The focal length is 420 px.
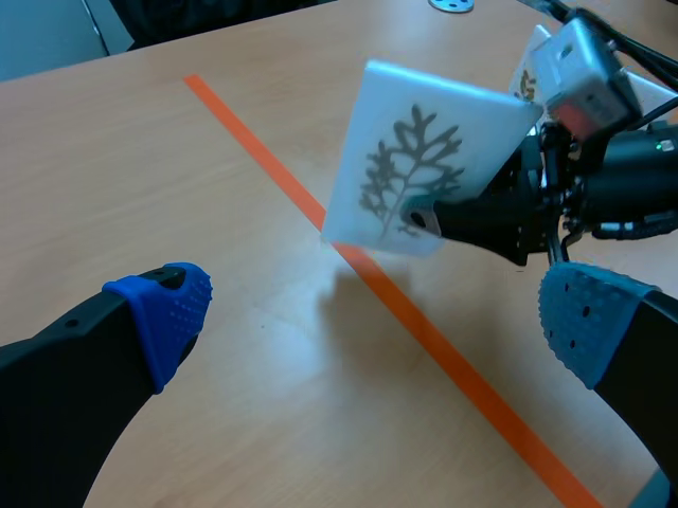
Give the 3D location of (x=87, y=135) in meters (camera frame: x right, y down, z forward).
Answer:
(-0.264, -0.131, 0.427)

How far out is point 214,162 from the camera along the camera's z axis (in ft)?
1.363

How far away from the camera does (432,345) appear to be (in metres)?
0.315

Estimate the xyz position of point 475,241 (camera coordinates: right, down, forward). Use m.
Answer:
(0.082, -0.013, 0.257)

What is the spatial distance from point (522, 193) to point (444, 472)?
18.0 cm

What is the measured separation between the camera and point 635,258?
374mm

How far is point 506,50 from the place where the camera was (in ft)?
1.889

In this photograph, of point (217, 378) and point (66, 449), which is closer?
point (66, 449)

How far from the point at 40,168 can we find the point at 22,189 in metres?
0.029

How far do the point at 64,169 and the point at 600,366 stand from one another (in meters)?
0.461

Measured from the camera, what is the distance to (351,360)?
30.4 centimetres

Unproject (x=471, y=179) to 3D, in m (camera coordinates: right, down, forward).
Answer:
(0.077, -0.049, 0.246)

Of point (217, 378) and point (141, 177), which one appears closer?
point (217, 378)

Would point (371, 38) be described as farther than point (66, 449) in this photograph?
Yes

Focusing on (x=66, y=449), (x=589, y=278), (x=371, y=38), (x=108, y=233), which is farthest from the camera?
(x=371, y=38)

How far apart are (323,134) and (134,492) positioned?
1.174ft

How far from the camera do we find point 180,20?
2.401 ft

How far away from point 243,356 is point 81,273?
0.506 feet

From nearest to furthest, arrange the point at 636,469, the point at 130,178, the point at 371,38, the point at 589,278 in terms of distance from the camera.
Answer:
the point at 589,278 → the point at 636,469 → the point at 130,178 → the point at 371,38

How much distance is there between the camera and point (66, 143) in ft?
1.375

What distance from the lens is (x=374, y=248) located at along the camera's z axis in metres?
0.317

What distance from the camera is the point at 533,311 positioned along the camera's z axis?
33.7cm

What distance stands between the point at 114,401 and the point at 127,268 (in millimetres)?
291
